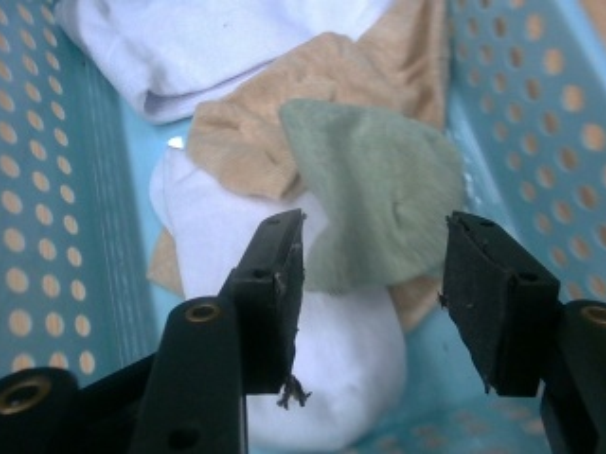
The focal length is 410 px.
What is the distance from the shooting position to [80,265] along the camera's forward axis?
0.605 feet

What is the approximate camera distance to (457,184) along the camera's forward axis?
155mm

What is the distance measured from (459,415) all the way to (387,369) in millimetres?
34

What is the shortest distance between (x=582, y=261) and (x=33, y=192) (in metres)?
0.21

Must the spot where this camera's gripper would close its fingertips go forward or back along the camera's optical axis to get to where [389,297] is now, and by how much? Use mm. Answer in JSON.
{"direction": "forward", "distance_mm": 57}

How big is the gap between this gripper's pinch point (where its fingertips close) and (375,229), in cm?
5.0

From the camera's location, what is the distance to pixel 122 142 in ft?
0.72

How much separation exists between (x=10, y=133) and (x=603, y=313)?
202mm

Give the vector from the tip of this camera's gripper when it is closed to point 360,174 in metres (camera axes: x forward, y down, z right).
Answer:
(0.053, -0.027, 0.006)

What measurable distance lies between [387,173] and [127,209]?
128 mm

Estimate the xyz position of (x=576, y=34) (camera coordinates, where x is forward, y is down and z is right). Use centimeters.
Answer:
(11.9, -5.9, 8.4)

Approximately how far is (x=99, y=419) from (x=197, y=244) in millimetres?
118

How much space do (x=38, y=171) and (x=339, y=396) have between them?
0.15 m

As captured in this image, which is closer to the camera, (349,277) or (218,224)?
(349,277)

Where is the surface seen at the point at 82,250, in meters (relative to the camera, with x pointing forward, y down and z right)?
(0.189, 0.010, -0.097)

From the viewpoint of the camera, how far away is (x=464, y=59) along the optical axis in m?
0.19

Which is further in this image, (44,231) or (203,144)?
(203,144)

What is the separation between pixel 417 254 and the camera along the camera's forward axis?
0.15m

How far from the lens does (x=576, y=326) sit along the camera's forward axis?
6.3 cm

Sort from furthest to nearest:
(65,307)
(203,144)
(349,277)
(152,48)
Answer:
(152,48) > (203,144) > (65,307) > (349,277)

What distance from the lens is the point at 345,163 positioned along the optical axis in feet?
0.53

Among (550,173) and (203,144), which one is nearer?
(550,173)

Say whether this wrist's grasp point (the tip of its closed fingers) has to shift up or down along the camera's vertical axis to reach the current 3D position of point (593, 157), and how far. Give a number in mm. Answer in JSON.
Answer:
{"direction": "up", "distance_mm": 29}

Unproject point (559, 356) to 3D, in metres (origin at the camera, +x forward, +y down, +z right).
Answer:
(0.064, 0.021, 0.042)

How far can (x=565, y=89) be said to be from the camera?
130mm

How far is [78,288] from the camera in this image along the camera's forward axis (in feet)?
0.59

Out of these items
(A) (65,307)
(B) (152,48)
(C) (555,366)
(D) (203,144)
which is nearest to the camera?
(C) (555,366)
